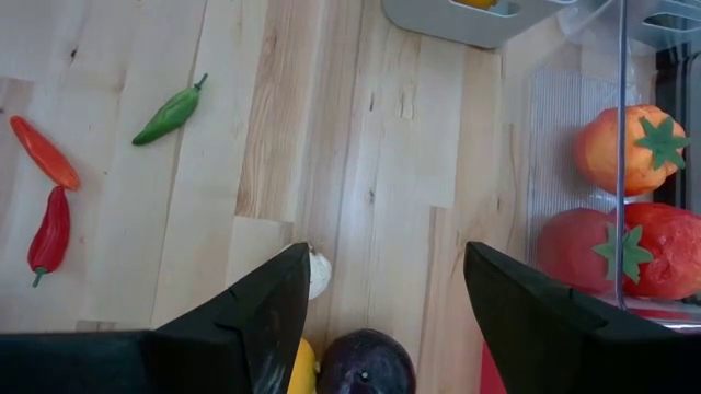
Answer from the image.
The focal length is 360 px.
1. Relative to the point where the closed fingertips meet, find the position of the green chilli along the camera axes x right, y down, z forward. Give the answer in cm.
(-13.7, -7.5, 13.6)
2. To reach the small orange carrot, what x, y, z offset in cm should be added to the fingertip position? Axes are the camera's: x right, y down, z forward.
(-20.4, -4.3, 11.6)
